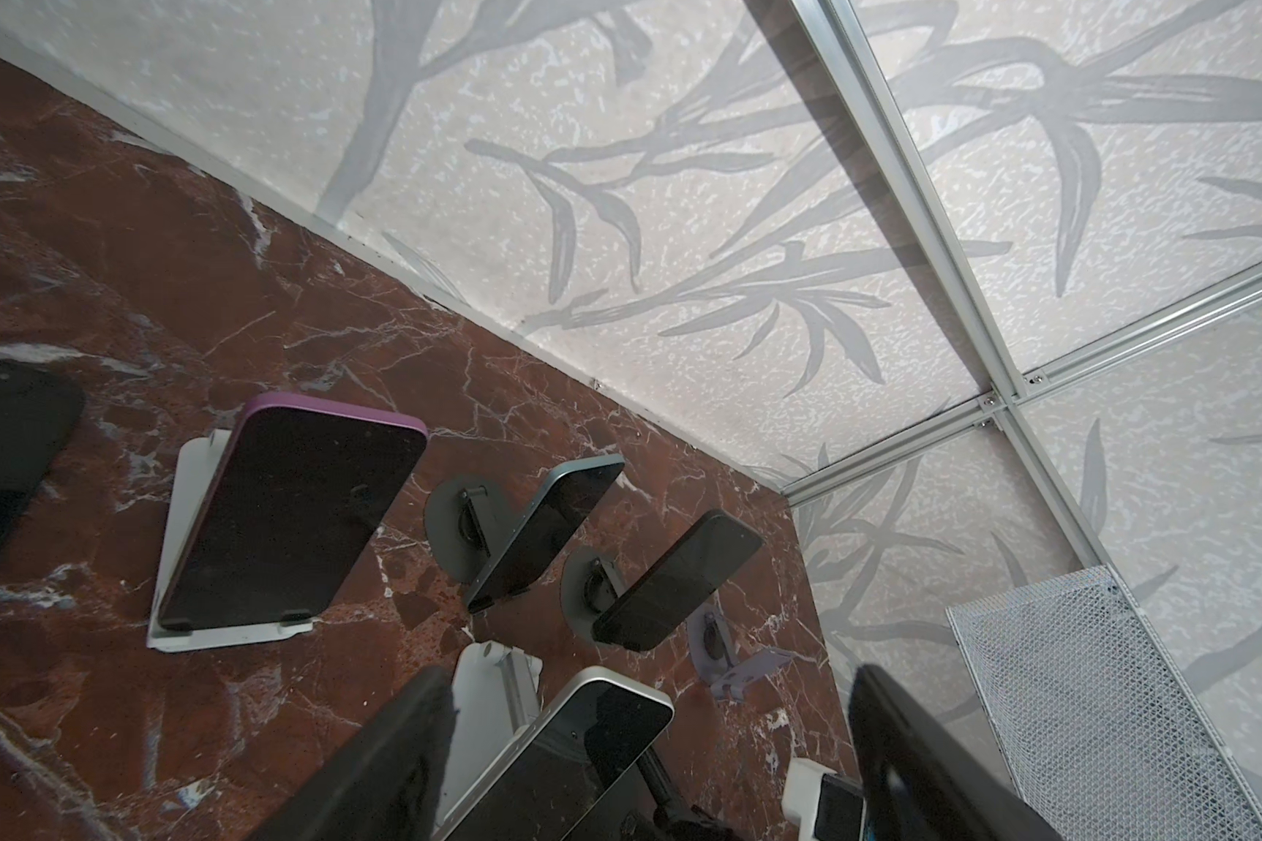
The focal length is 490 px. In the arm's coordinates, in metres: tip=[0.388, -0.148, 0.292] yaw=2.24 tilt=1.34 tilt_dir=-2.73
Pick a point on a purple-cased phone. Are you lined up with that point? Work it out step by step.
Purple-cased phone: pixel (315, 466)
Going straight down, the gripper lands at: (211, 833)
Gap right in the image ≈ -0.049 m, after correcting for the viewing angle (in raw pixels, the point is right of the landing spot)
Gap up in the image ≈ 0.105 m
Image right, in the arm's axes = (cos(yaw), sin(yaw)) = (cos(2.24), sin(2.24)) = (-0.620, 0.784)
Image up, in the arm's axes = (-sin(yaw), cos(yaw)) = (-0.784, -0.620)
Move = gap right · image right + gap up · image up = -0.049 · (-0.620, 0.784) + 0.105 · (-0.784, -0.620) = (-0.052, -0.104) m
New position = tip + move = (0.388, -0.148) + (-0.052, -0.104) = (0.336, -0.252) m
Length of the move = √((-0.052)² + (-0.104)²) = 0.116 m
Lined up (within 0.02 m)? 0.116 ≥ 0.02, so no
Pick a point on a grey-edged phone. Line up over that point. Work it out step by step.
Grey-edged phone: pixel (540, 786)
Going straight down, the gripper lands at: (211, 833)
Gap right in the image ≈ 0.121 m
Gap up in the image ≈ 0.021 m
Image right, in the arm's axes = (cos(yaw), sin(yaw)) = (cos(2.24), sin(2.24)) = (-0.620, 0.784)
Image up, in the arm's axes = (-sin(yaw), cos(yaw)) = (-0.784, -0.620)
Move = gap right · image right + gap up · image up = 0.121 · (-0.620, 0.784) + 0.021 · (-0.784, -0.620) = (-0.091, 0.082) m
New position = tip + move = (0.388, -0.148) + (-0.091, 0.082) = (0.297, -0.066) m
Length of the move = √((-0.091)² + 0.082²) = 0.122 m
Lined up to begin with (within 0.02 m)? 0.122 ≥ 0.02, so no
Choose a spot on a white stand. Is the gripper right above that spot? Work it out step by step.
White stand: pixel (203, 450)
Going straight down, the gripper lands at: (211, 833)
Gap right in the image ≈ -0.089 m
Gap up in the image ≈ 0.156 m
Image right, in the arm's axes = (cos(yaw), sin(yaw)) = (cos(2.24), sin(2.24)) = (-0.620, 0.784)
Image up, in the arm's axes = (-sin(yaw), cos(yaw)) = (-0.784, -0.620)
Move = gap right · image right + gap up · image up = -0.089 · (-0.620, 0.784) + 0.156 · (-0.784, -0.620) = (-0.067, -0.166) m
New position = tip + move = (0.388, -0.148) + (-0.067, -0.166) = (0.321, -0.314) m
Length of the move = √((-0.067)² + (-0.166)²) = 0.179 m
Lined up (within 0.02 m)? 0.179 ≥ 0.02, so no
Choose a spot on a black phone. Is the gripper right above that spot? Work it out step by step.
Black phone: pixel (710, 551)
Going straight down, the gripper lands at: (211, 833)
Gap right in the image ≈ 0.217 m
Gap up in the image ≈ 0.168 m
Image right, in the arm's axes = (cos(yaw), sin(yaw)) = (cos(2.24), sin(2.24)) = (-0.620, 0.784)
Image up, in the arm's axes = (-sin(yaw), cos(yaw)) = (-0.784, -0.620)
Move = gap right · image right + gap up · image up = 0.217 · (-0.620, 0.784) + 0.168 · (-0.784, -0.620) = (-0.266, 0.066) m
New position = tip + move = (0.388, -0.148) + (-0.266, 0.066) = (0.122, -0.082) m
Length of the move = √((-0.266)² + 0.066²) = 0.274 m
Lined up (within 0.02 m)? 0.274 ≥ 0.02, so no
